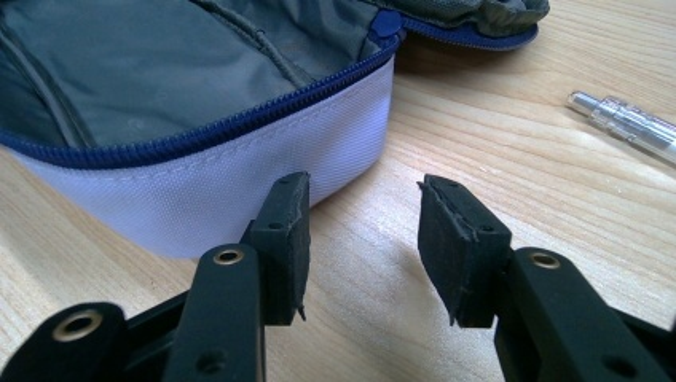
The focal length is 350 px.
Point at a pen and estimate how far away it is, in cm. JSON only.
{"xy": [630, 123], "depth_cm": 13.2}
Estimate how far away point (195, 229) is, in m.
0.084
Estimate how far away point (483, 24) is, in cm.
13.9
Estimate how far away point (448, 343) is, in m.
0.101
